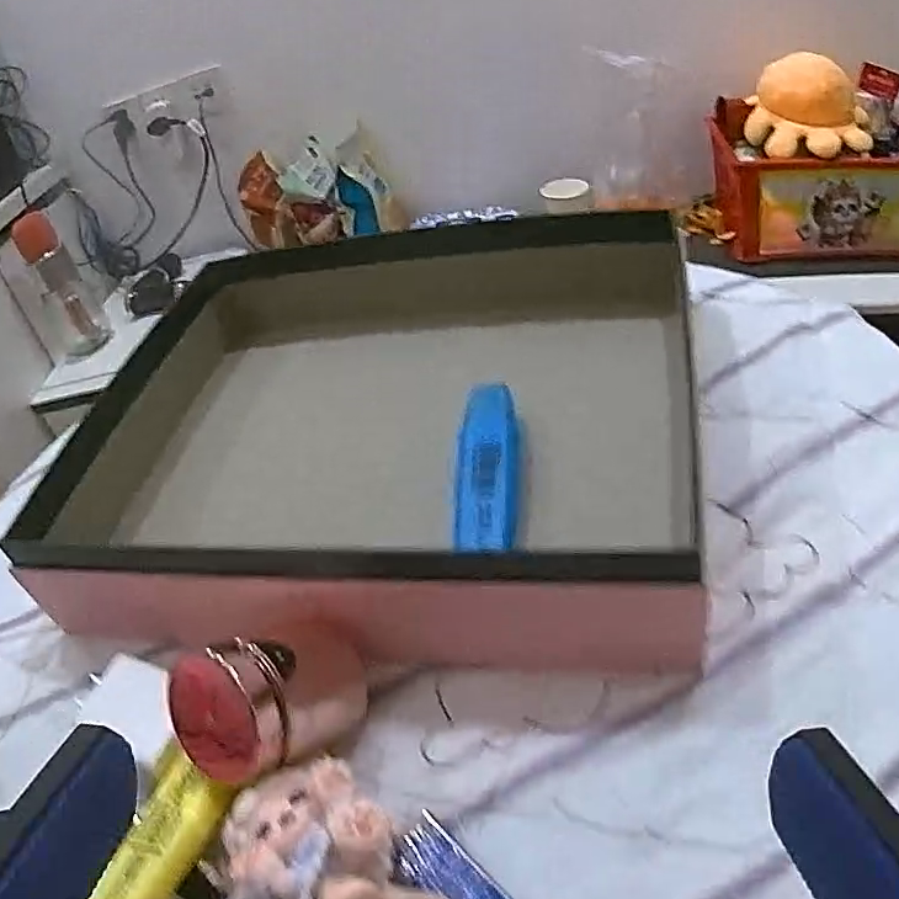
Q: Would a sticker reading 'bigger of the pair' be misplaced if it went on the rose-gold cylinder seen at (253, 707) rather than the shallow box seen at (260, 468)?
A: yes
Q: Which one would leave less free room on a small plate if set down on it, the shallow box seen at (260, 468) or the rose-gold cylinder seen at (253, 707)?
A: the shallow box
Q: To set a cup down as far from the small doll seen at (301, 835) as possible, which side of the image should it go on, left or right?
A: right
